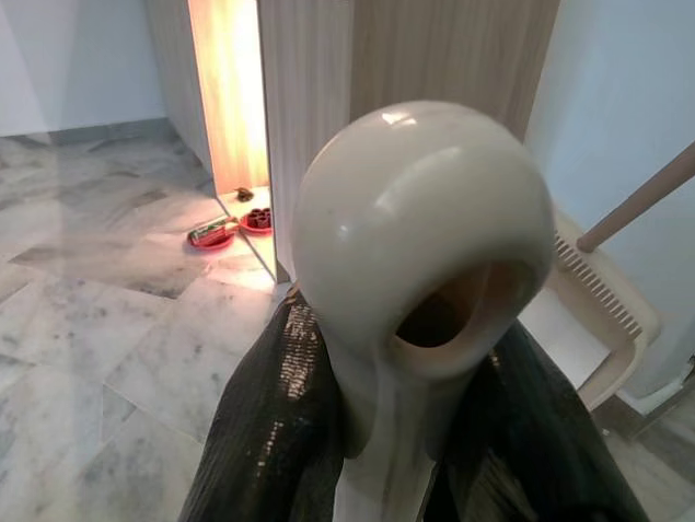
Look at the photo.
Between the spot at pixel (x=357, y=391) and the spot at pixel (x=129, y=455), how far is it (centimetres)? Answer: Close to 101.2 centimetres.
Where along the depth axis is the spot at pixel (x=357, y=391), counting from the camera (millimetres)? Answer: It's 63 millimetres away.
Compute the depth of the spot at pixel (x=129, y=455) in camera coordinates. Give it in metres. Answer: Its depth is about 0.896 metres.
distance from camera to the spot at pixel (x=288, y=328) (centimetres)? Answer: Roughly 6.7 centimetres from the viewpoint.
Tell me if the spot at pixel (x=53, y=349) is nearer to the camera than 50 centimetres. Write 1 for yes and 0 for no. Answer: 0
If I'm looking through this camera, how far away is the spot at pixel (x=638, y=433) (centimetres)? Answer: About 97.0 centimetres from the camera.
